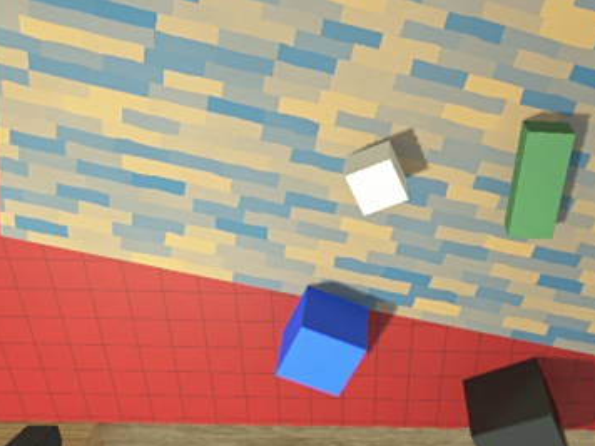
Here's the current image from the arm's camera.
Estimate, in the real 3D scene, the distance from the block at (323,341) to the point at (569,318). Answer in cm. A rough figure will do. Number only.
19
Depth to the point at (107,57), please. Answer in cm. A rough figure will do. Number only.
42
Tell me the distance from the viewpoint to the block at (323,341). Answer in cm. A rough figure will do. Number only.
46
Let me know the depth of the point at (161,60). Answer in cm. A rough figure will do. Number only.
42
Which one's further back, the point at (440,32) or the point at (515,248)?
point at (515,248)
